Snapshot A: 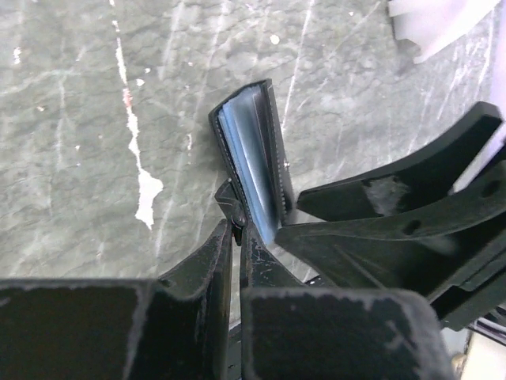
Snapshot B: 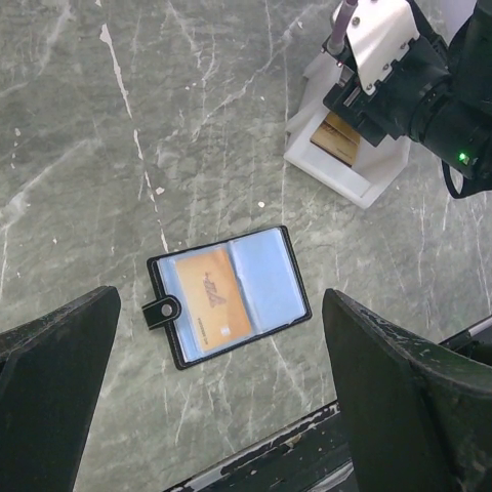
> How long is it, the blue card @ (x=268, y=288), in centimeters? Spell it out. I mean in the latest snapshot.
Nine centimetres.
